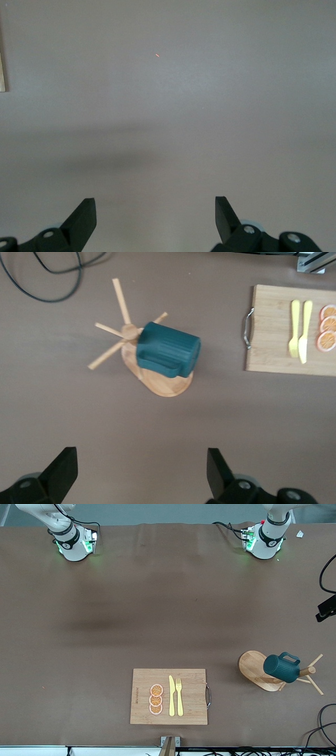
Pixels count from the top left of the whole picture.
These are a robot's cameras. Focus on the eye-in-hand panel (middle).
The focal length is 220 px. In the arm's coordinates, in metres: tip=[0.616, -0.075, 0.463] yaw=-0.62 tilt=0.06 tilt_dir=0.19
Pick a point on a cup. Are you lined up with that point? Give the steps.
Cup: at (168, 350)
Spot straight below the gripper: (145, 392)
Offset right in the image: about 0.042 m
Offset up in the image: about 0.098 m
Image right, in the arm's axes = (cos(yaw), sin(yaw)) = (cos(-0.62), sin(-0.62)) = (0.814, -0.581)
Image up, in the arm's axes = (-sin(yaw), cos(yaw)) = (0.581, 0.814)
Move = offset right * image right + offset up * image up = 0.042 * (0.814, -0.581) + 0.098 * (0.581, 0.814) = (0.091, 0.055) m
Target = tip + move = (0.616, -0.075) + (0.091, 0.055) = (0.707, -0.020) m
Distance to move = sqrt(0.091^2 + 0.055^2) = 0.106 m
Lined up (within 0.02 m)? 0.106 >= 0.02, so no
